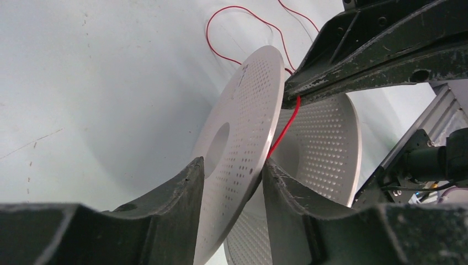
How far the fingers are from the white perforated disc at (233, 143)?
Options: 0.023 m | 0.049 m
0.023 m

